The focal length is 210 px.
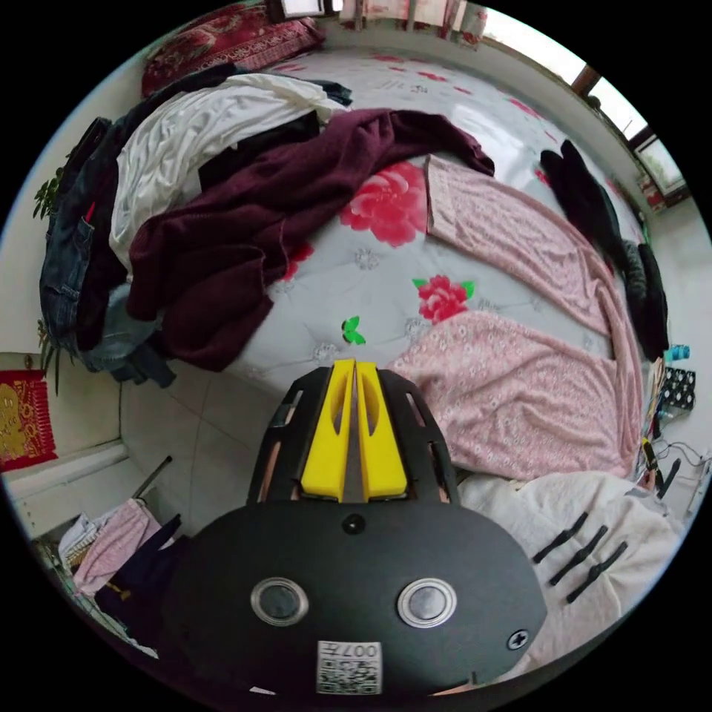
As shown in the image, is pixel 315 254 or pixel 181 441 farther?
pixel 181 441

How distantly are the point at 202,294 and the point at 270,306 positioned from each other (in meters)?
0.09

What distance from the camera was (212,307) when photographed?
0.708 ft

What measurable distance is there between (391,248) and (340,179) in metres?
0.12

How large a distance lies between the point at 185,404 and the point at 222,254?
147.5 centimetres

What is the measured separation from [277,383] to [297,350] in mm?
55

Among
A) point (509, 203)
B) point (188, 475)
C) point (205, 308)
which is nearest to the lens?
point (205, 308)

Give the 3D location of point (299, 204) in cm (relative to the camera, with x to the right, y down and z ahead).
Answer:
(-7.8, -20.7, 22.1)

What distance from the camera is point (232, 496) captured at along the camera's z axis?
1104 mm

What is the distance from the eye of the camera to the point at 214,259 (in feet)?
0.64

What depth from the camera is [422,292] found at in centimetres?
27.0

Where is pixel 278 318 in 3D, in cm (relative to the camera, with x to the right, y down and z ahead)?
(-10.8, -5.9, 26.7)

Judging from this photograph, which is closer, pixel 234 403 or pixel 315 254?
pixel 315 254

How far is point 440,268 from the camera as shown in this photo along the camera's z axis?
27.2 centimetres

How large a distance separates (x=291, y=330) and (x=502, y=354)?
0.996ft

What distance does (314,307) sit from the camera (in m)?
0.27

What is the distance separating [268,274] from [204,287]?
0.08 meters

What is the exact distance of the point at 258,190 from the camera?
178mm

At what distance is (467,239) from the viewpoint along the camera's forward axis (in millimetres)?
273

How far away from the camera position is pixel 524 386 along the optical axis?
272 mm

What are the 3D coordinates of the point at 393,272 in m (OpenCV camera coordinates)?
(0.048, -0.124, 0.272)

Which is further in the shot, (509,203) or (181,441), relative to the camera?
(181,441)

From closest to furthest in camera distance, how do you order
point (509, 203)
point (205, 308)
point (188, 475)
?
point (205, 308)
point (509, 203)
point (188, 475)
